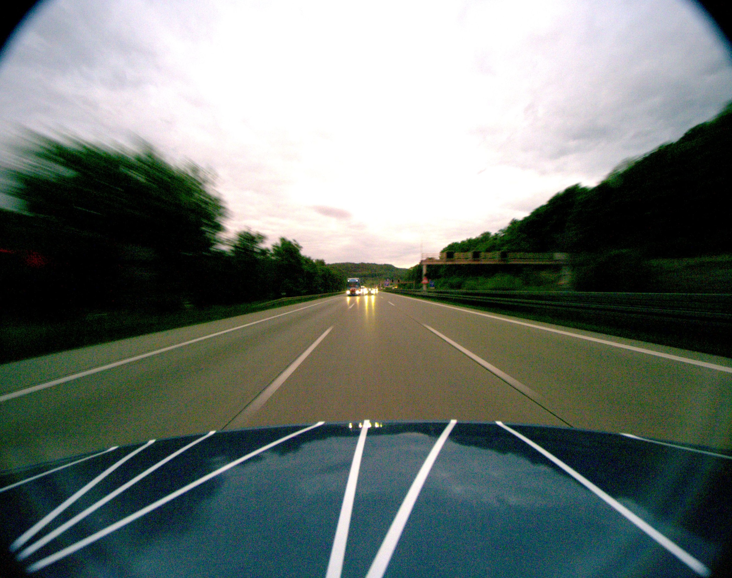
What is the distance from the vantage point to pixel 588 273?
153 feet

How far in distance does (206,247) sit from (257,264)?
865 centimetres

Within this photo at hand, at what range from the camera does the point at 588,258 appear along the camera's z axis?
40.7 meters

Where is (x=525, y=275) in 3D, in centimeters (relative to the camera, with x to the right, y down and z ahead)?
(3620, -374, 5899)

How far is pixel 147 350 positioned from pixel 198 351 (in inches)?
65.9

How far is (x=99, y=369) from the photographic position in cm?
588

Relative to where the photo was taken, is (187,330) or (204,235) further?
(204,235)

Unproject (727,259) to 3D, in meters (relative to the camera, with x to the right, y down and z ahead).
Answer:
(41.36, -3.70, 29.52)

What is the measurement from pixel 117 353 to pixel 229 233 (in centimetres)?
1876

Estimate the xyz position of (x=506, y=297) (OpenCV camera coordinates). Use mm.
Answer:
(7764, 329, 14369)

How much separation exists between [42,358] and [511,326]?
48.9 feet

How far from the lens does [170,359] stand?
21.5ft

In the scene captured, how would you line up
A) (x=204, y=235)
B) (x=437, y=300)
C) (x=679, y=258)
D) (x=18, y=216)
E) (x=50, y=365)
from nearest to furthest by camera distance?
1. (x=50, y=365)
2. (x=18, y=216)
3. (x=204, y=235)
4. (x=437, y=300)
5. (x=679, y=258)

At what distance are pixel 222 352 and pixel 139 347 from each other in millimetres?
3367

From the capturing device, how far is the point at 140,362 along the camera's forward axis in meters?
6.32

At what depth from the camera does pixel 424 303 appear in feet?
83.1

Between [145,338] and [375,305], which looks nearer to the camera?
[145,338]

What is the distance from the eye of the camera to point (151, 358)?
22.0 ft

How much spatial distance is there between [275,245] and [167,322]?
108ft

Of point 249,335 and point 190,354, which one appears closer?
point 190,354

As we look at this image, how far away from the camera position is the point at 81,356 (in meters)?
7.20

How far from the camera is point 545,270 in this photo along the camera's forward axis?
60.2 m

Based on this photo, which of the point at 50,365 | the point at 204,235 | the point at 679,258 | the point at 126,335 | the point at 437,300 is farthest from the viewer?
the point at 679,258
